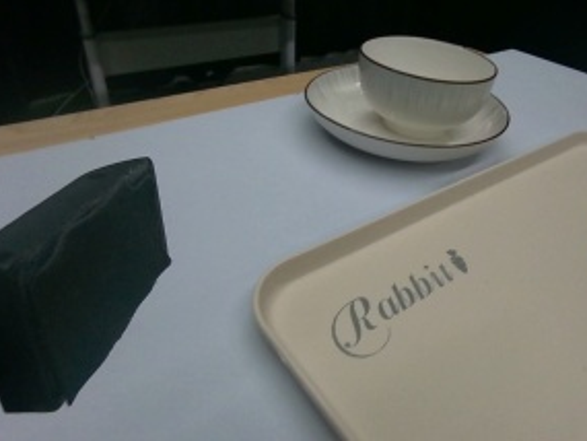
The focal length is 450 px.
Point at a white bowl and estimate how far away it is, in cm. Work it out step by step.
Position in the image: (406, 95)
Endpoints: (362, 76), (483, 100)
Size in pixels = √((483 - 362)² + (100 - 76)²) = 123 px
True size ≈ 9.8 cm
Distance from the camera = focal length · true size / size in pixels = 450 · 9.8 / 123 = 35.9 cm
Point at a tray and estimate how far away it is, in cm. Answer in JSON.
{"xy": [454, 332], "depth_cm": 22.6}
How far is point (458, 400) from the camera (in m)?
0.195
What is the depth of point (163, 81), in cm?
210.8
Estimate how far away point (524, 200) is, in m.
0.334
